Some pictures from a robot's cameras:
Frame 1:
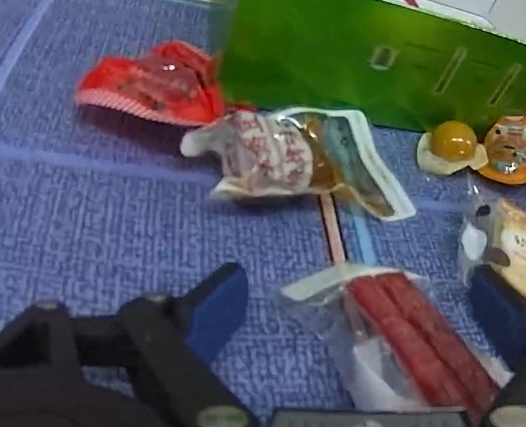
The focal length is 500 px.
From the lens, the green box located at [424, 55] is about 0.218 m away.
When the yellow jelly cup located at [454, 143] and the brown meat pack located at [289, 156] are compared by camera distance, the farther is the yellow jelly cup.
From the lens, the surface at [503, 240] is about 0.195 m away.
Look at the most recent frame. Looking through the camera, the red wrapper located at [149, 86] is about 0.204 m away.
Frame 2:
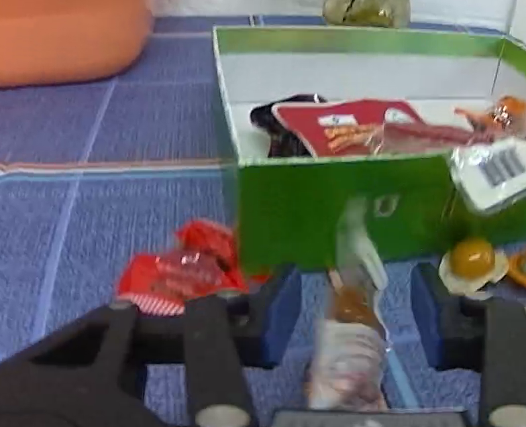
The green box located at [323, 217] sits 0.239 m from the camera.
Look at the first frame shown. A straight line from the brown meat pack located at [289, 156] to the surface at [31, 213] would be 0.098 m long.
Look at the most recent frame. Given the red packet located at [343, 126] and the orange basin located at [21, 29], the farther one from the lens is the orange basin.
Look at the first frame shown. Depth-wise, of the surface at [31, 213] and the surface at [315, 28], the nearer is the surface at [31, 213].
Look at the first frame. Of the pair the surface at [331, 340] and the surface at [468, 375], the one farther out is the surface at [331, 340].
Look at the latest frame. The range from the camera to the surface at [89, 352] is 0.086 m.
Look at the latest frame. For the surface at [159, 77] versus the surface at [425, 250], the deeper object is the surface at [159, 77].
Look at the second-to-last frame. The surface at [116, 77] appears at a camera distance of 0.202 m.
